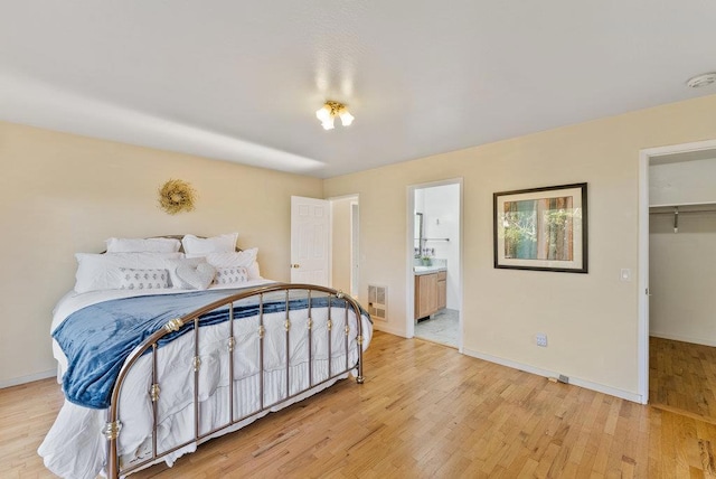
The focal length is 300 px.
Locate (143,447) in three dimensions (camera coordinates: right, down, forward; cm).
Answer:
(-122, 118, 174)

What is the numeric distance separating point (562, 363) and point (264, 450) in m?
2.79

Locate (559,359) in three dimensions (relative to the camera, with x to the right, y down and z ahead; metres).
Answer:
(1.98, 1.18, 3.00)

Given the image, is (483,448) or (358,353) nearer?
(483,448)

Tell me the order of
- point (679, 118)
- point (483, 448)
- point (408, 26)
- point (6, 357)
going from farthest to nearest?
point (6, 357)
point (679, 118)
point (483, 448)
point (408, 26)

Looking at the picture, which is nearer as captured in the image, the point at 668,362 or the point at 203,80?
the point at 203,80

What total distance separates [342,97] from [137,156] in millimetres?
2755

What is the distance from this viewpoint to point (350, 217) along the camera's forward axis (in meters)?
6.46

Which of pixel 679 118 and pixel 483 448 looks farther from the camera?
pixel 679 118

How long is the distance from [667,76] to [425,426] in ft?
9.70

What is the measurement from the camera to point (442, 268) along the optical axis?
18.4ft

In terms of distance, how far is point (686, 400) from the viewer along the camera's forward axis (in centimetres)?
257

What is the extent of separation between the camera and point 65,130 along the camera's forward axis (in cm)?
309

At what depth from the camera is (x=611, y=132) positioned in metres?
2.72

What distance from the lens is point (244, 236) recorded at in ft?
14.8

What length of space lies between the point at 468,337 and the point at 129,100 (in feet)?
13.4

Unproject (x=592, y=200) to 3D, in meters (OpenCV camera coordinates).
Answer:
(2.17, -0.36, 2.82)

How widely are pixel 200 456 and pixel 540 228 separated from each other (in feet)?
11.3

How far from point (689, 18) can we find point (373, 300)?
4097 mm

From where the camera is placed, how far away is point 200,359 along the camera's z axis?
1894mm

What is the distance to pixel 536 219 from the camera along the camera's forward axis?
3139mm

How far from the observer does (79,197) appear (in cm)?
323

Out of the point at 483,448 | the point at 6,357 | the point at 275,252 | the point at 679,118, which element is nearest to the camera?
the point at 483,448
